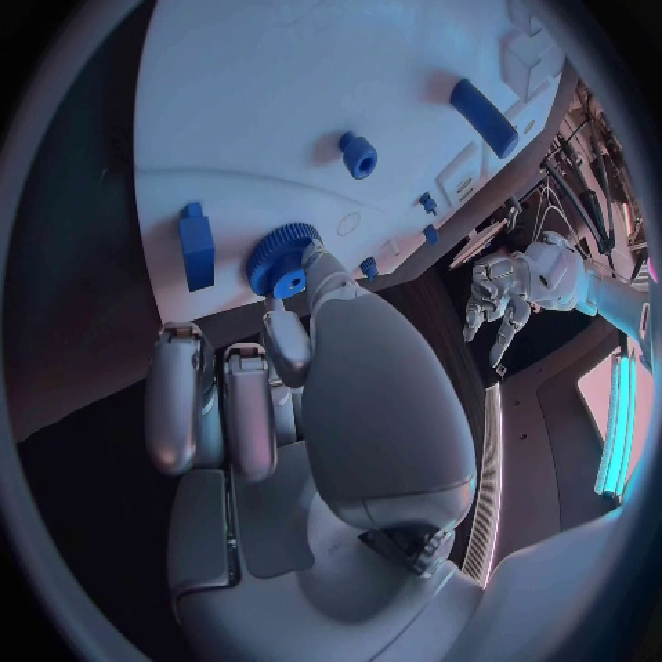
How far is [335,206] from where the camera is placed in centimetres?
11.9

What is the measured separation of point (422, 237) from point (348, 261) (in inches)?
6.46

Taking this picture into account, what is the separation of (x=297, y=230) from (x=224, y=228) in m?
0.05

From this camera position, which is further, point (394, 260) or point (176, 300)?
point (394, 260)

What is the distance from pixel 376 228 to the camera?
0.589 feet

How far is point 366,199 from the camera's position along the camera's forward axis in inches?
4.39

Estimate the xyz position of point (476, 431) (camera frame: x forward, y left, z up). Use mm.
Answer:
(1452, -1477, -817)

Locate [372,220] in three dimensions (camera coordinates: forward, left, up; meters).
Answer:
(0.161, -0.039, 0.083)

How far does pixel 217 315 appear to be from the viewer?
0.507ft

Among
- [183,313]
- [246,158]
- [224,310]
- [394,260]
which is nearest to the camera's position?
[246,158]

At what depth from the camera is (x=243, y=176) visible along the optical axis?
6.5 cm

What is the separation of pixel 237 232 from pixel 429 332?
1.50 meters

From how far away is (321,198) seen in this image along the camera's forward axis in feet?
0.34

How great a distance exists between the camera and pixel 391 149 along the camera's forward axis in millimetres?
85

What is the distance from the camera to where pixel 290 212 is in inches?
4.01

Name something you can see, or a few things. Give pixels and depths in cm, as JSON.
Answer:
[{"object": "blue block", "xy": [196, 246], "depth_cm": 5.5}, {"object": "toothed gear", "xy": [282, 260], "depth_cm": 11.8}]

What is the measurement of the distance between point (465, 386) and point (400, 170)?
2.06 metres

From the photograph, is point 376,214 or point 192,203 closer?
point 192,203
